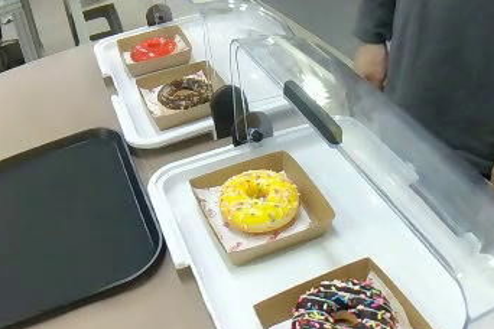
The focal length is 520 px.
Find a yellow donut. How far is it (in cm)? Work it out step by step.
Pixel: (260, 199)
Edges: (220, 202), (298, 202)
Span in the image = 298 − 220 = 78 px
Physical span ≈ 8.9 cm
Depth = focal length × physical span ÷ span in the image = 520 × 8.9 ÷ 78 = 59.3 cm
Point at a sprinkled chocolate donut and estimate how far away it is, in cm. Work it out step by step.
Pixel: (343, 325)
Edges: (292, 326), (395, 326)
Span in the image = 395 − 292 = 103 px
Physical span ≈ 9.1 cm
Depth = focal length × physical span ÷ span in the image = 520 × 9.1 ÷ 103 = 45.9 cm
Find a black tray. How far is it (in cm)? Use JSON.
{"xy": [61, 231], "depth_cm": 62.4}
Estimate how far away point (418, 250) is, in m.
0.553
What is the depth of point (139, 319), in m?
0.517
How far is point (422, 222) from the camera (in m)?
0.335
